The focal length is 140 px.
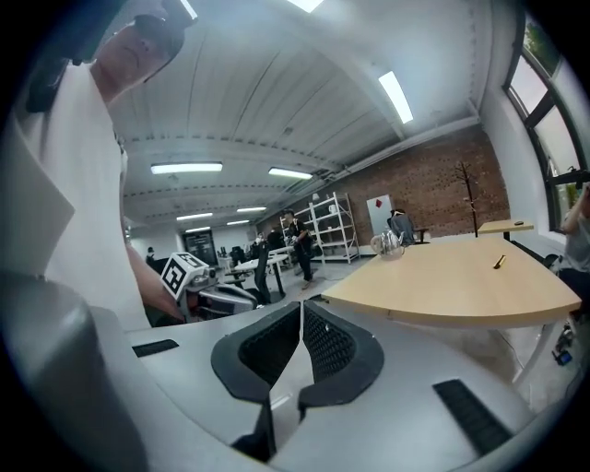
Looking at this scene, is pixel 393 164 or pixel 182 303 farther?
pixel 393 164

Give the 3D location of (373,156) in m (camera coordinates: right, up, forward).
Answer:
(1.646, 1.824, 2.716)

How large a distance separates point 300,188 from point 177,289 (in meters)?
4.306

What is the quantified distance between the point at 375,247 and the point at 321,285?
1809 millimetres

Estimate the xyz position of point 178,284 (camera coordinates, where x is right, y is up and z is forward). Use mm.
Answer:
(-208, -81, 185)

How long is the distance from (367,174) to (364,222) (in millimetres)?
1268

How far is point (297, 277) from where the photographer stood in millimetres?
3376

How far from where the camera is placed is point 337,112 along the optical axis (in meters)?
1.715

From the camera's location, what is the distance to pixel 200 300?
0.643 feet

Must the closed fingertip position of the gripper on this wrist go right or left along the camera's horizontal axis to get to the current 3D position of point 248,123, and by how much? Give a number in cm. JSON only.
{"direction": "left", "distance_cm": 76.4}

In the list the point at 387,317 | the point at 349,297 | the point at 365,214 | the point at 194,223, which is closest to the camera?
the point at 387,317

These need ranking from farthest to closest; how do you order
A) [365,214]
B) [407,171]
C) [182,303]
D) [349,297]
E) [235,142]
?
[365,214] → [407,171] → [235,142] → [349,297] → [182,303]

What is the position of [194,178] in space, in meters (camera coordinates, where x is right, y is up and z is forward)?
(-2.420, 1.312, 2.568)

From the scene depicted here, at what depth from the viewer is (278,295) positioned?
242.1 centimetres

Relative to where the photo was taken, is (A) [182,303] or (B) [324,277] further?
(B) [324,277]

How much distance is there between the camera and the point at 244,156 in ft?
7.038

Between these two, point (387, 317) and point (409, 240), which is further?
point (409, 240)

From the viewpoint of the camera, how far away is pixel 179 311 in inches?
7.13

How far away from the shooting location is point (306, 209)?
167.74 inches

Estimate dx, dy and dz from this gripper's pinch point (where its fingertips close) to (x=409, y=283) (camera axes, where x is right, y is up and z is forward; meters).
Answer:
(0.459, -0.143, 0.375)

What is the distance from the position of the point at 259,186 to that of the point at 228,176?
1147 millimetres

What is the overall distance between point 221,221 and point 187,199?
1.399 meters

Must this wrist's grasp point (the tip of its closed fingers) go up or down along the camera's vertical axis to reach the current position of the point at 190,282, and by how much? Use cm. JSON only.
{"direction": "down", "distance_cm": 2.5}

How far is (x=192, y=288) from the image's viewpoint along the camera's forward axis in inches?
7.38

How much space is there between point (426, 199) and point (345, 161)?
7.278ft

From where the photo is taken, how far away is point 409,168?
2.477 m

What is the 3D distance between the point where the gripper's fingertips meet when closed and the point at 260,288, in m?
1.665
